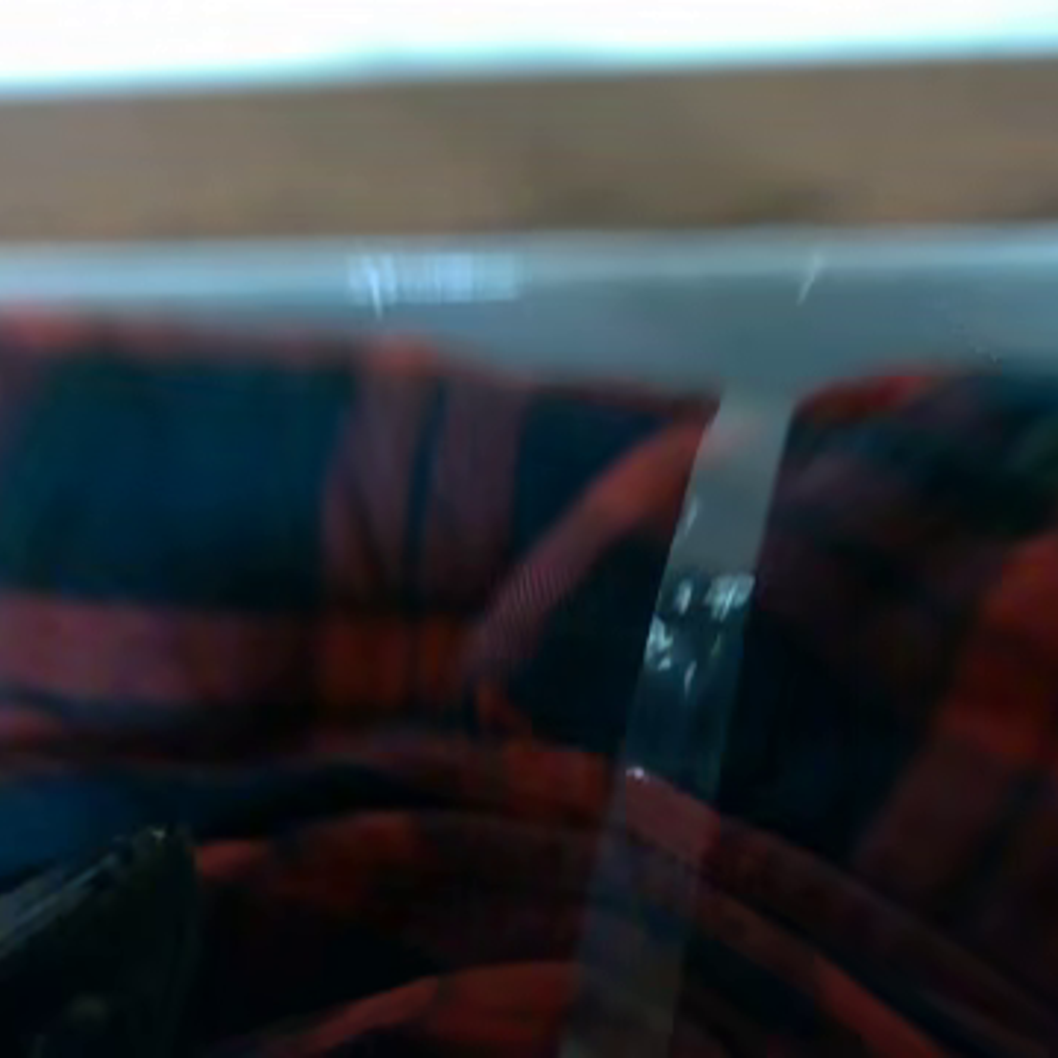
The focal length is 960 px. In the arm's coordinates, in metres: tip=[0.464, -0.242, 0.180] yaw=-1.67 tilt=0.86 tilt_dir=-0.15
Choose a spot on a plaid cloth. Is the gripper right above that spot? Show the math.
Plaid cloth: pixel (133, 574)
Going straight down, the gripper lands at: (612, 881)
Error right in the image ≈ -0.071 m
Error up in the image ≈ 0.042 m
Image right, in the arm's axes = (cos(yaw), sin(yaw)) = (cos(-1.67), sin(-1.67)) = (-0.099, -0.995)
Image up, in the arm's axes = (-sin(yaw), cos(yaw)) = (0.995, -0.099)
Move = error right * image right + error up * image up = -0.071 * (-0.099, -0.995) + 0.042 * (0.995, -0.099) = (0.049, 0.066) m
Target = tip + move = (0.464, -0.242) + (0.049, 0.066) = (0.513, -0.176) m
Distance to move = sqrt(0.049^2 + 0.066^2) = 0.082 m
Lined up (within 0.02 m)? 0.082 >= 0.02, so no
